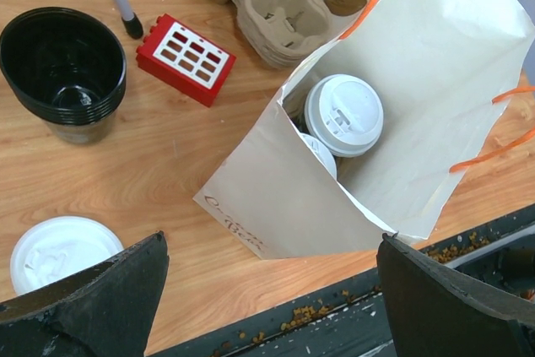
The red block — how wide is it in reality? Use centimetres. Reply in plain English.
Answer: roughly 6.9 cm
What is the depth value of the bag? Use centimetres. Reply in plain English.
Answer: Estimated at 32.5 cm.
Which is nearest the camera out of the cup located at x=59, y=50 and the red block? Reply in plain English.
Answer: It looks like the cup is nearer.
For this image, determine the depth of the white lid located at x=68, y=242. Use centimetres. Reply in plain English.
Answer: Depth: 33.5 cm.
